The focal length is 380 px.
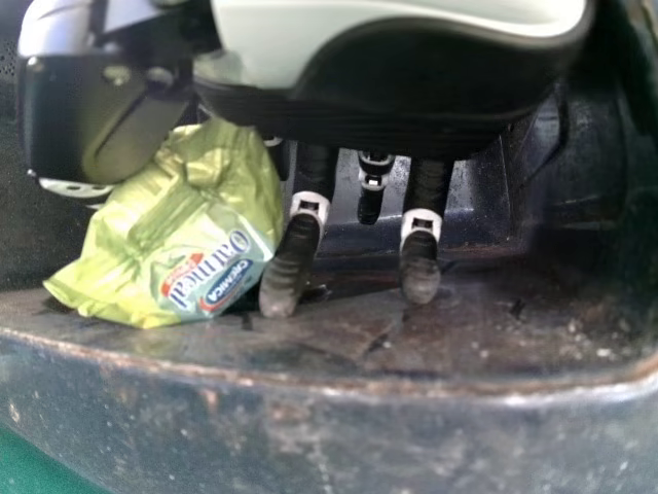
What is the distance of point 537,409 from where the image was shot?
44mm

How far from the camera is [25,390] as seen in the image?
7.6 cm

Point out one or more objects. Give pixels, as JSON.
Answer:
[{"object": "biscuit packet", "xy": [195, 242]}, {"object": "oven floor", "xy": [483, 345]}]

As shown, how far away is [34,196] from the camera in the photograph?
22.7cm

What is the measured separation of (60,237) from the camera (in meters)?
0.25

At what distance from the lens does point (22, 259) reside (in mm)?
211

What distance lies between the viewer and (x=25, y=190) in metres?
0.22

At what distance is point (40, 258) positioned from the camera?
0.744 ft
